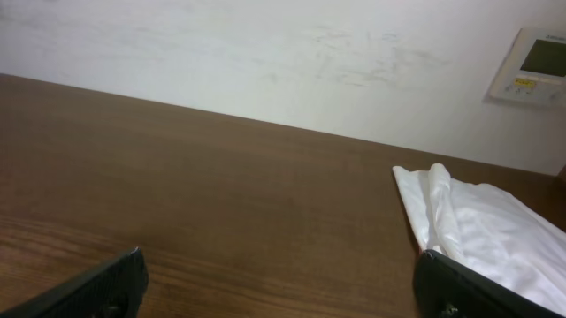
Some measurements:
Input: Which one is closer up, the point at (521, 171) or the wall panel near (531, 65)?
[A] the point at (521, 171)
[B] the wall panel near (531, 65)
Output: [B]
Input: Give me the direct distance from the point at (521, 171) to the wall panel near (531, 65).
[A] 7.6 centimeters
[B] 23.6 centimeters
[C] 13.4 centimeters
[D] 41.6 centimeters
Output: [B]
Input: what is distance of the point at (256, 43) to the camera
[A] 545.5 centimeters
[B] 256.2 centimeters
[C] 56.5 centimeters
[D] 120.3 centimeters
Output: [C]
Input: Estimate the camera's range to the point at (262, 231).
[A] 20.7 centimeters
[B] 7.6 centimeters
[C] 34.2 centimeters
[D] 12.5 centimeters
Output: [C]
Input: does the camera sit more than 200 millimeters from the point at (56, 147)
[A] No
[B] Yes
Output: [B]
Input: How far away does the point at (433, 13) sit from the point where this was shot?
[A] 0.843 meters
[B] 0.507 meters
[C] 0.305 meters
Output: [B]
